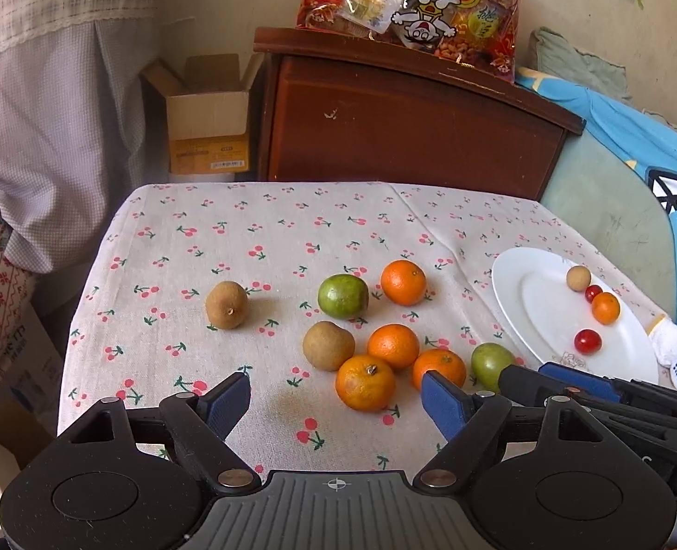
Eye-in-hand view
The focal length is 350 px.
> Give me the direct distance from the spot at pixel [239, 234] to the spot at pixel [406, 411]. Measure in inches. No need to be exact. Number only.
8
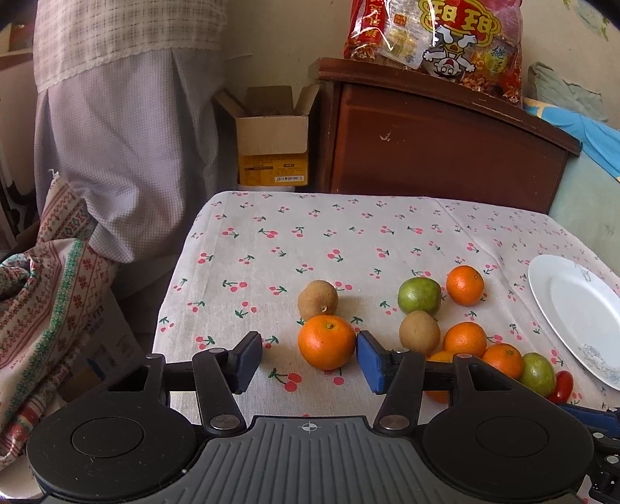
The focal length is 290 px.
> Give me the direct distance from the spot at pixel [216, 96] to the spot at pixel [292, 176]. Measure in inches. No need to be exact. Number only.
8
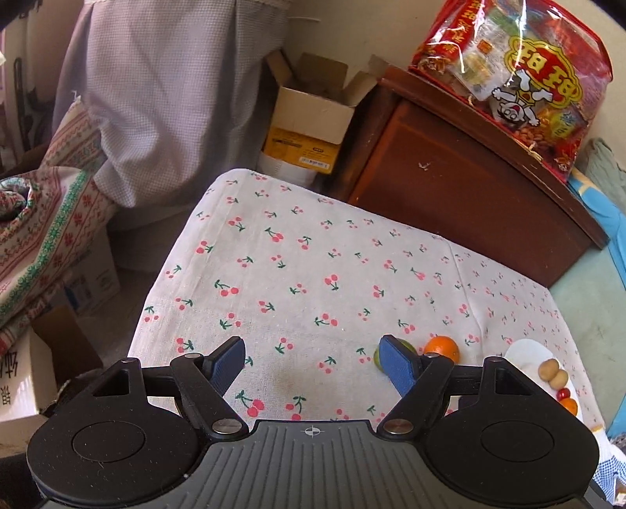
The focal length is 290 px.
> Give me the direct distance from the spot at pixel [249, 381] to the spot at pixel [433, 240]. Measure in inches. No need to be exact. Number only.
11
